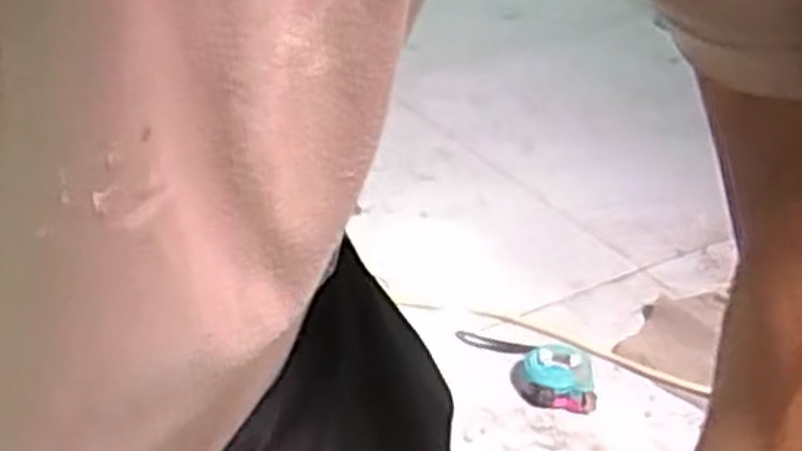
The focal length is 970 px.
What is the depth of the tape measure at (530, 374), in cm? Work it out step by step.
Edges: (457, 338), (589, 358)
True size ≈ 12.5 cm
Size in the image = √((589 − 457)² + (358 − 338)²) = 134 px
Depth = focal length × true size ÷ size in the image = 970 × 12.5 ÷ 134 = 90.5 cm
